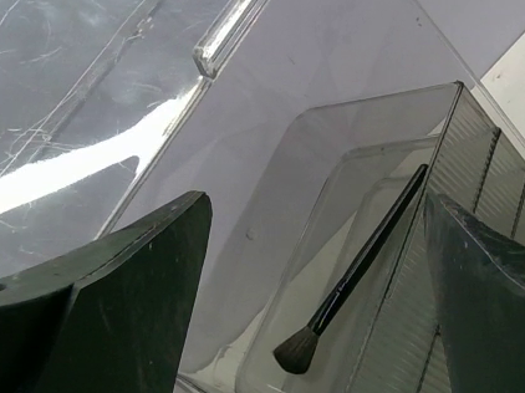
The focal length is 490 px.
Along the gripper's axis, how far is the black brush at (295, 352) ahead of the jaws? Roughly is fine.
2 centimeters

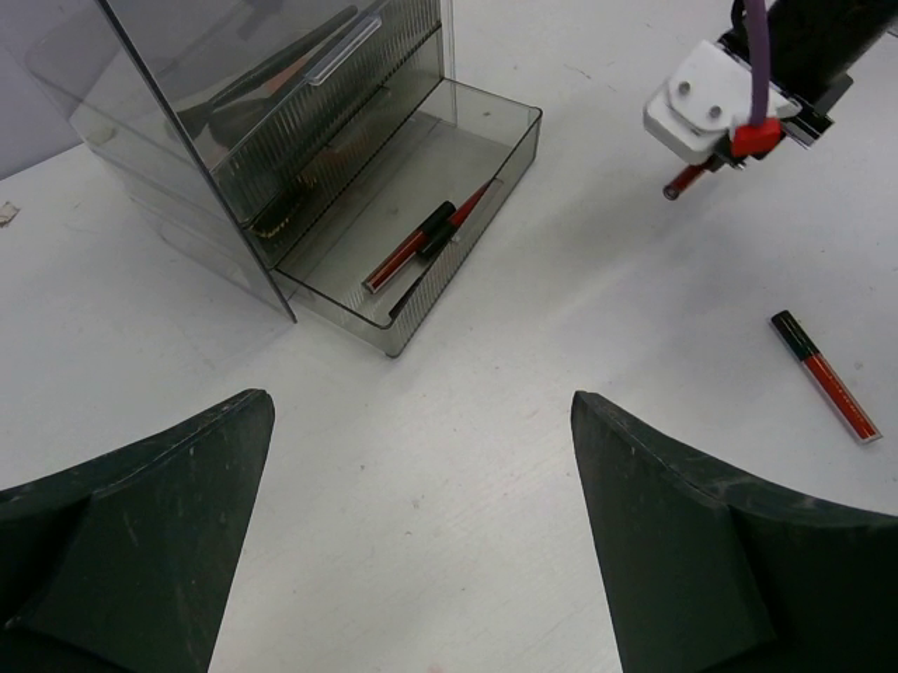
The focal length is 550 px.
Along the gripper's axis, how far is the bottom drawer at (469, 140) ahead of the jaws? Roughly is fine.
40 centimeters

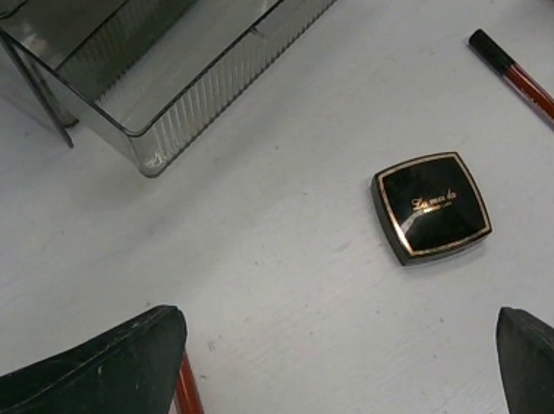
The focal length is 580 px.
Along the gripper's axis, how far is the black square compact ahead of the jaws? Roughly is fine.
18 centimeters

